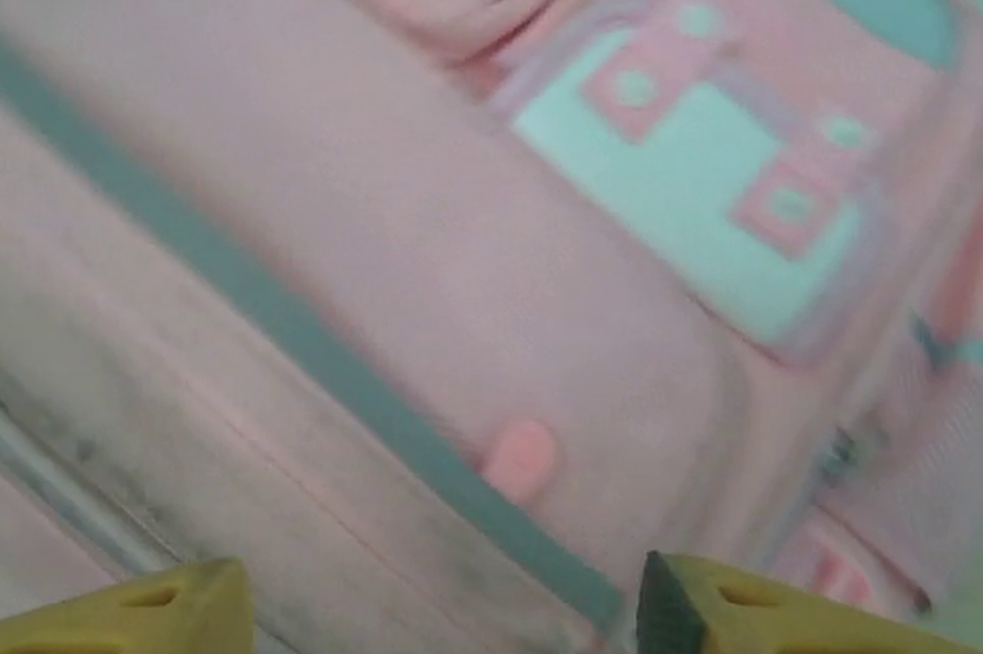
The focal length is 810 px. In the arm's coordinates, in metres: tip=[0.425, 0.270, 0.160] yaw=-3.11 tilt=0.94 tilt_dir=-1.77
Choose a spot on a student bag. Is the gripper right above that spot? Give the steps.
Student bag: at (306, 331)
Spot straight below the gripper: (332, 630)
Gap right in the picture ≈ -0.012 m
Gap up in the picture ≈ 0.062 m
Picture right, in the arm's axes = (cos(yaw), sin(yaw)) = (cos(-3.11), sin(-3.11)) = (-1.000, -0.032)
Picture up, in the arm's axes = (-sin(yaw), cos(yaw)) = (0.032, -1.000)
Move = gap right × picture right + gap up × picture up = -0.012 × (-1.000, -0.032) + 0.062 × (0.032, -1.000) = (0.014, -0.062) m
New position = tip + move = (0.425, 0.270) + (0.014, -0.062) = (0.439, 0.208) m
Distance to move = √(0.014² + (-0.062)²) = 0.064 m
Lined up (within 0.02 m)? 0.064 ≥ 0.02, so no
